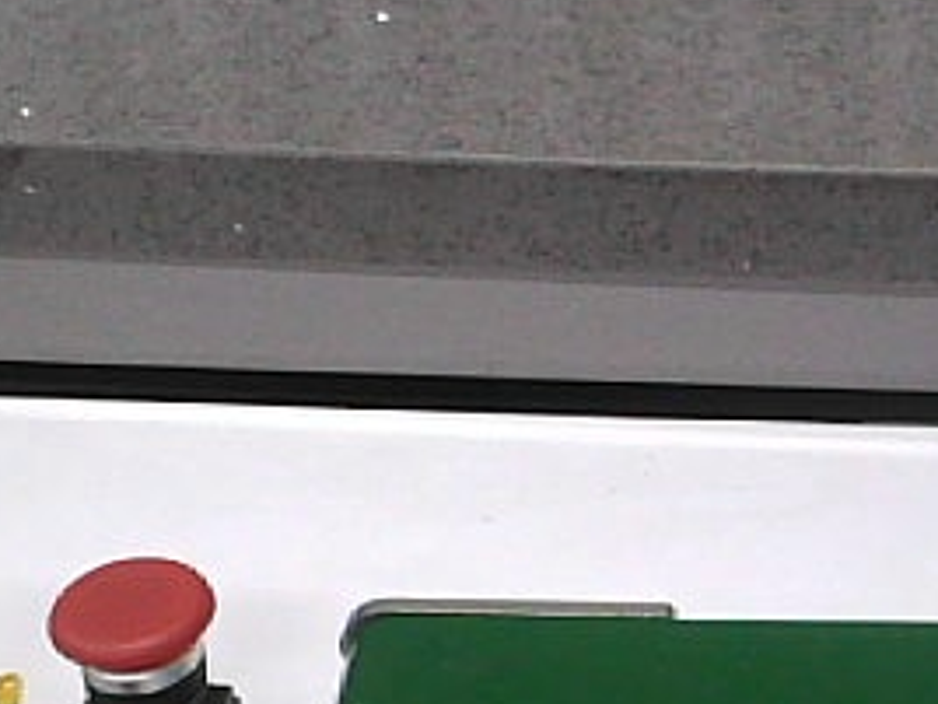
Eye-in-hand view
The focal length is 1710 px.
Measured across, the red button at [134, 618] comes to 3.7 centimetres.
